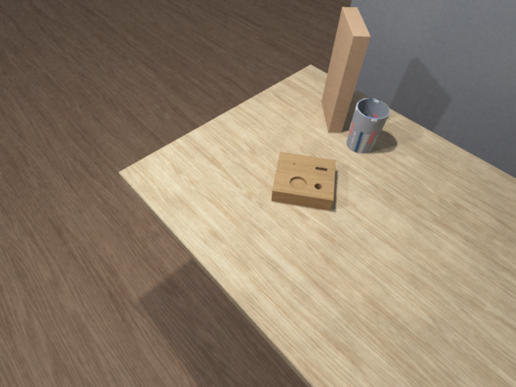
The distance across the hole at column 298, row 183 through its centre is 3.3cm.
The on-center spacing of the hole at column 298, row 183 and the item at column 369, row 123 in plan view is 21.2cm.
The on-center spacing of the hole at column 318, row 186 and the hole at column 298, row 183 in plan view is 3.9cm.
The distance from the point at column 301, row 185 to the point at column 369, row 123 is 18.7cm.
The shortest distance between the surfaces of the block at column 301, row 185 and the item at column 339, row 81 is 11.7cm.
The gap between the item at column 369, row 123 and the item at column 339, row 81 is 1.8cm.
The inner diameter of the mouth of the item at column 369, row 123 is 6.3cm.
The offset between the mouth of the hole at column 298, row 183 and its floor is 0.7cm.
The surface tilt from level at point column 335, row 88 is 89°.
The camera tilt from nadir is 37°.
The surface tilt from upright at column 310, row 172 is 90°.
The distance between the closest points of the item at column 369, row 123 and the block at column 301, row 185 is 7.8cm.
